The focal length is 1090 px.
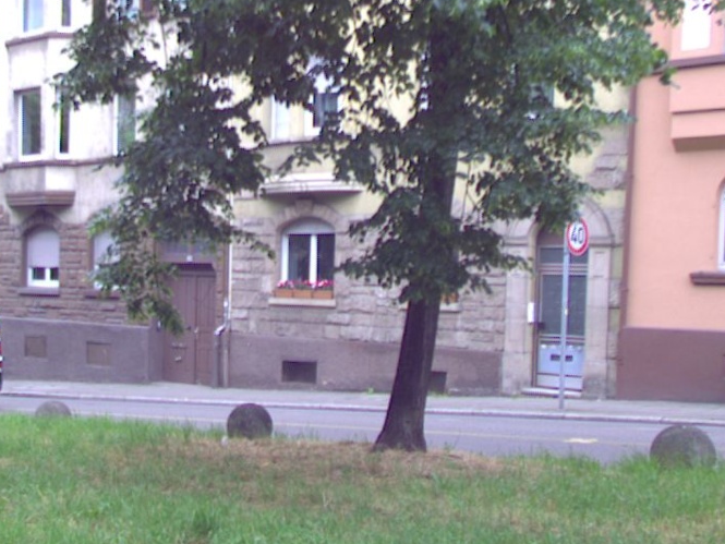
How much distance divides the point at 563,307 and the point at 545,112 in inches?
489

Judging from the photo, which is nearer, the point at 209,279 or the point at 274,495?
the point at 274,495

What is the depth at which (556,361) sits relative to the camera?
19681 mm

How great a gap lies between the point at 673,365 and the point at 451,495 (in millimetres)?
11775

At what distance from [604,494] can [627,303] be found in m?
12.2

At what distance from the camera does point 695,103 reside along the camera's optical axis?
17.8 meters

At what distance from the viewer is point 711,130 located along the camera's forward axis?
17694 mm

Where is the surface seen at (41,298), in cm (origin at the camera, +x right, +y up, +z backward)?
(-845, -66, -2783)

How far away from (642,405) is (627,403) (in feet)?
0.80

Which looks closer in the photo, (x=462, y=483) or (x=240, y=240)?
(x=462, y=483)

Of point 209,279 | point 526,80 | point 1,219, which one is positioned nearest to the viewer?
point 526,80

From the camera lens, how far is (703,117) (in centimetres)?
1782

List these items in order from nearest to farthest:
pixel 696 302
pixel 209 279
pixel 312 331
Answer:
pixel 696 302 → pixel 312 331 → pixel 209 279

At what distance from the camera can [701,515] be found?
640 cm

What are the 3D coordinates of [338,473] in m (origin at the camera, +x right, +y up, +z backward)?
(-0.19, -1.46, -8.09)

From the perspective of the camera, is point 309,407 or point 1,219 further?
point 1,219

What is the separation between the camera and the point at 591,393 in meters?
18.9

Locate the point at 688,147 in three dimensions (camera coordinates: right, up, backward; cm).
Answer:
(509, 189, -1812)

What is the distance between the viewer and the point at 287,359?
2277cm

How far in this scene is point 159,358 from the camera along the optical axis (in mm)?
25546

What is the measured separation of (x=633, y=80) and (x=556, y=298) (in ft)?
40.0

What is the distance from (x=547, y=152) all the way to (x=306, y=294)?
601 inches

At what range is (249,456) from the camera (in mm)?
8988
